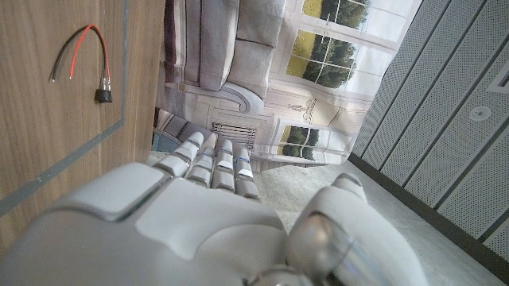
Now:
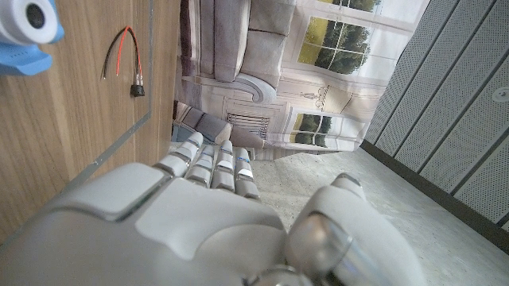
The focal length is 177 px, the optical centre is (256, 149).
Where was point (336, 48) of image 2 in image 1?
[323, 62]
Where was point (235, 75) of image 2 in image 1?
[221, 84]
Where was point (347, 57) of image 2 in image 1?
[334, 71]
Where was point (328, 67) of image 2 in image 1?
[315, 81]
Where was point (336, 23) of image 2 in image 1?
[323, 37]
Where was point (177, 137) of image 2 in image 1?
[158, 146]
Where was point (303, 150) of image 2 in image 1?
[291, 163]
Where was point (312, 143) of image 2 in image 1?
[300, 156]
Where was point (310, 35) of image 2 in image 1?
[298, 48]
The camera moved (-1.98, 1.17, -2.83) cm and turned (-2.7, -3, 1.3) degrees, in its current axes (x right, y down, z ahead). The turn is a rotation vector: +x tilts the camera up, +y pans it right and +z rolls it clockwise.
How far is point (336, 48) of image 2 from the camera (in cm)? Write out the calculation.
Match in image 1: (323, 62)
Lens distortion: small, but non-square pixels can throw off triangulation
Depth by eye: about 65.7 cm
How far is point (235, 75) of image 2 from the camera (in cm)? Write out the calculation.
Match in image 1: (221, 84)
Lens distortion: small, but non-square pixels can throw off triangulation
Depth by eye: about 68.6 cm
